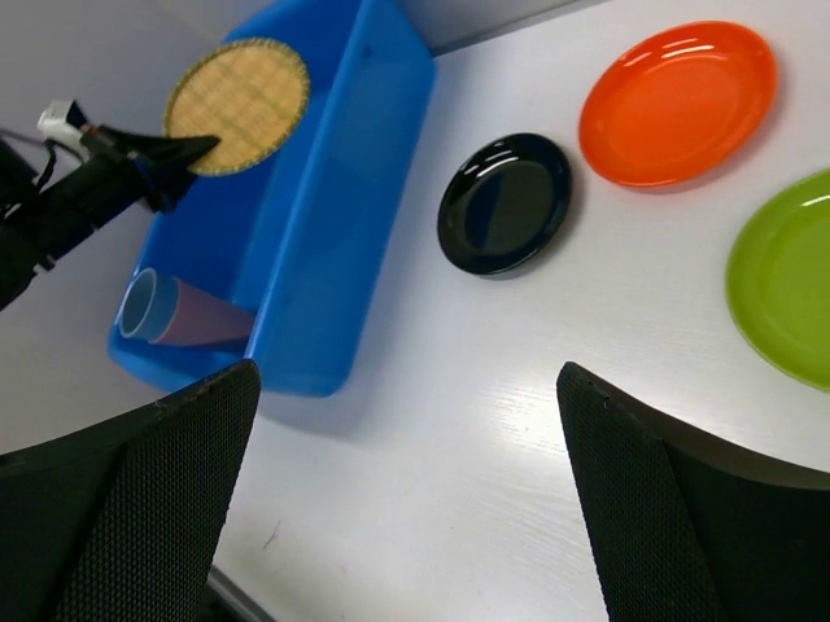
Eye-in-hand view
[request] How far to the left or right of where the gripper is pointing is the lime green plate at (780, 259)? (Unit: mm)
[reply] 241 millimetres to the right
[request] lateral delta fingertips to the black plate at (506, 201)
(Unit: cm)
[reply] 8.2 centimetres to the right
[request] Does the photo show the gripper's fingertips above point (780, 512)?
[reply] yes
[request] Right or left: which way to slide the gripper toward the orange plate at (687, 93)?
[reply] right
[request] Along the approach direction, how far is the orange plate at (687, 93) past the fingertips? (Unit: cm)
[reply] 32.2 centimetres
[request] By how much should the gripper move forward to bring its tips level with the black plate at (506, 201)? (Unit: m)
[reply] 0.320 metres
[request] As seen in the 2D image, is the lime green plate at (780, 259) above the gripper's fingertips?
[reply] yes
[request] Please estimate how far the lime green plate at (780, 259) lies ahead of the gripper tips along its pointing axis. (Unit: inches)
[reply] 6.3 inches
